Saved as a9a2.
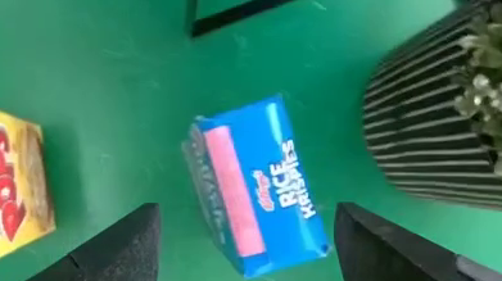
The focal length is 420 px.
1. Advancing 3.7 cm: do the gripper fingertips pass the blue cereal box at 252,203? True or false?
false
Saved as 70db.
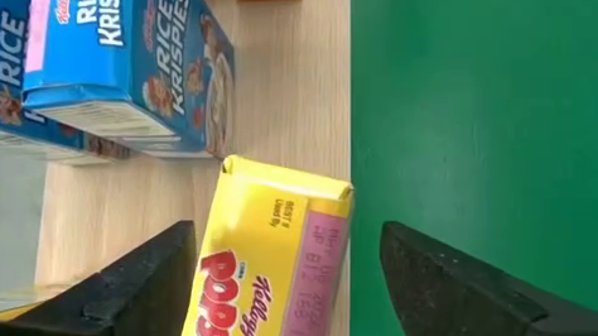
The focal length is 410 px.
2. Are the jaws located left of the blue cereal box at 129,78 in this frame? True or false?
false
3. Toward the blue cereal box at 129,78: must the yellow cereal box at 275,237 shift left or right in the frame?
left
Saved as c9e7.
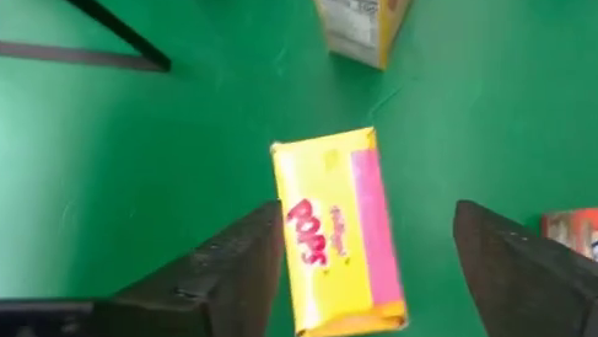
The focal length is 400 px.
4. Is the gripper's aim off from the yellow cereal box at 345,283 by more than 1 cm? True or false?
true
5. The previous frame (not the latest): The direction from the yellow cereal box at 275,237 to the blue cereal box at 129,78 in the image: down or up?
up
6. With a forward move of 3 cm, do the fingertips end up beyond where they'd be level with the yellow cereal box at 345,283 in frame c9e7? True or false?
true
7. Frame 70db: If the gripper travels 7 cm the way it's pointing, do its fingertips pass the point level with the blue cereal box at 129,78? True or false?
true
